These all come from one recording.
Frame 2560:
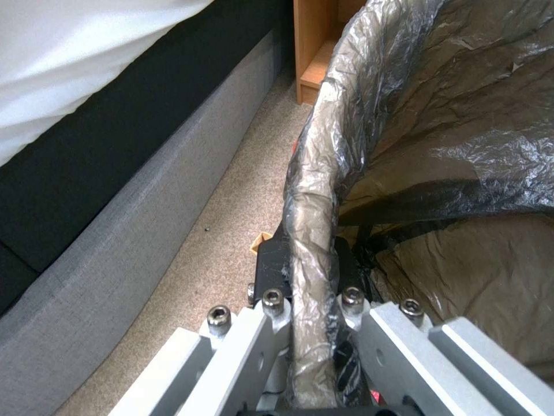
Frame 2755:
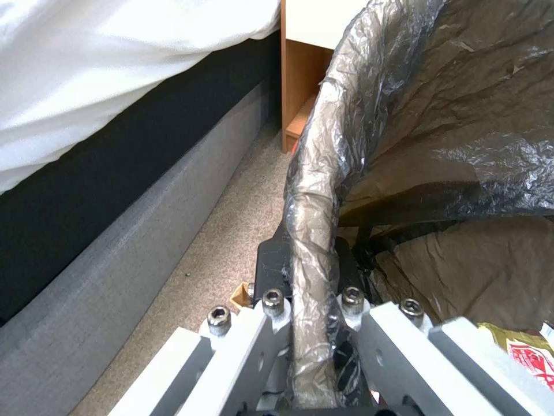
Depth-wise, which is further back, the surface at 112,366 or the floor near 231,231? floor near 231,231
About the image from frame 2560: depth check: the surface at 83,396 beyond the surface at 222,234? No.
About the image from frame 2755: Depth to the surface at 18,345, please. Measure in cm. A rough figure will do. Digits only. 39
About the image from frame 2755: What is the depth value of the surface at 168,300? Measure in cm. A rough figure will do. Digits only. 64
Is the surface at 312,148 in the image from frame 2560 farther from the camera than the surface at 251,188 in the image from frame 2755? No.
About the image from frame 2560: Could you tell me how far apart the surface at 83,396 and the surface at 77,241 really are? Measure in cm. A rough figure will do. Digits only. 23
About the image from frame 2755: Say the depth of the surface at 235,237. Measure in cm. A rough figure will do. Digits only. 73
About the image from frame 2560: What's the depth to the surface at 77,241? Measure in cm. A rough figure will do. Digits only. 44
